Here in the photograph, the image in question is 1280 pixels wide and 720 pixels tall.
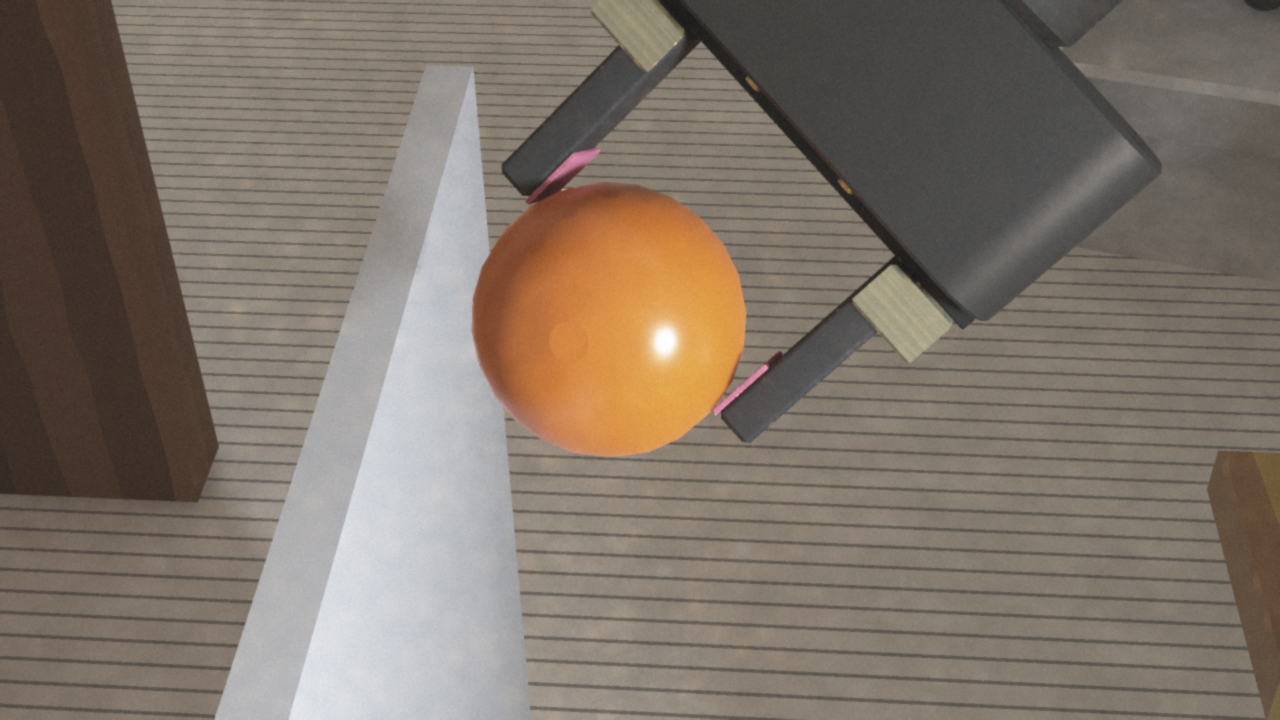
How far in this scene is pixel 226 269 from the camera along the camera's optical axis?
1.938m

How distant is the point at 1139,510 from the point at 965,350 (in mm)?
274

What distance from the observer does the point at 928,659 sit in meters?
1.494

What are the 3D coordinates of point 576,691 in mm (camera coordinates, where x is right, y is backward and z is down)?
(-55, -1472, 288)

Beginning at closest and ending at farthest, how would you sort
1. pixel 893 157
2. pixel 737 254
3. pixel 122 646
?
pixel 893 157 < pixel 122 646 < pixel 737 254

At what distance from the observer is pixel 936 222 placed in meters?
0.404

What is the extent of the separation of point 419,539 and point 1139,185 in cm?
32.4

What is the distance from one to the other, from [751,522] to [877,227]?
1.214 m

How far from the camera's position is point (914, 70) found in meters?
0.399

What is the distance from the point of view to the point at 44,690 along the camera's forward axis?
148.1cm

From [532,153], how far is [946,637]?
1152mm

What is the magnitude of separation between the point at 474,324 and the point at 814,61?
11.2 centimetres

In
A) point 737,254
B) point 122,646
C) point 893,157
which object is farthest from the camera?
point 737,254

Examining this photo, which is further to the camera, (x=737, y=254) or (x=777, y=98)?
(x=737, y=254)

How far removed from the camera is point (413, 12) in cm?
238.5

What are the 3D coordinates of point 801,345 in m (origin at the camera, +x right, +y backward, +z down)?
(0.041, -0.432, -0.004)

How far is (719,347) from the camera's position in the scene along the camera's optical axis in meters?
0.429

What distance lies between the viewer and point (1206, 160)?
205.3 cm

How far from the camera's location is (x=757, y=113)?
2.173m

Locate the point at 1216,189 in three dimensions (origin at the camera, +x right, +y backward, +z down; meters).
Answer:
(0.683, -2.006, -0.202)

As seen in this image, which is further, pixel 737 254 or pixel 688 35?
pixel 737 254

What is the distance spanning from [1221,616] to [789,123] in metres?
1.238
